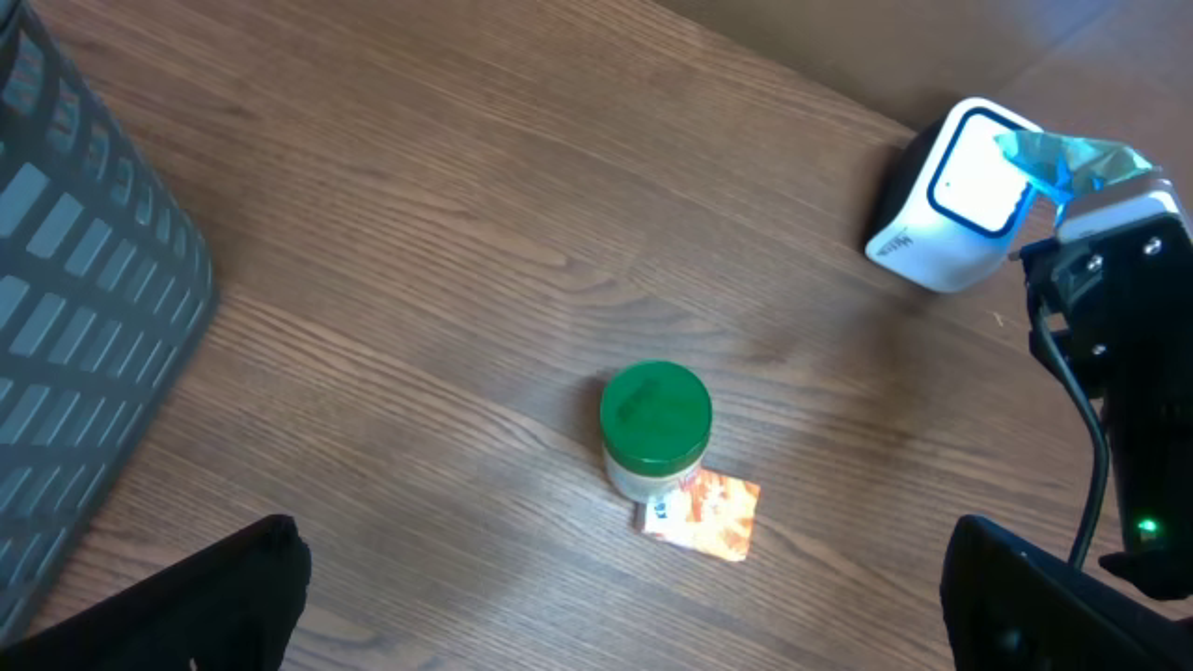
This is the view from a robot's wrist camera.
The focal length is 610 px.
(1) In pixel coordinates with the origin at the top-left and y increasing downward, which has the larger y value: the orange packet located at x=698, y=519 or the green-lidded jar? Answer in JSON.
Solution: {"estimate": "the orange packet"}
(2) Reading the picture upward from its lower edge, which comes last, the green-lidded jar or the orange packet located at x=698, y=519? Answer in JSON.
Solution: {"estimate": "the green-lidded jar"}
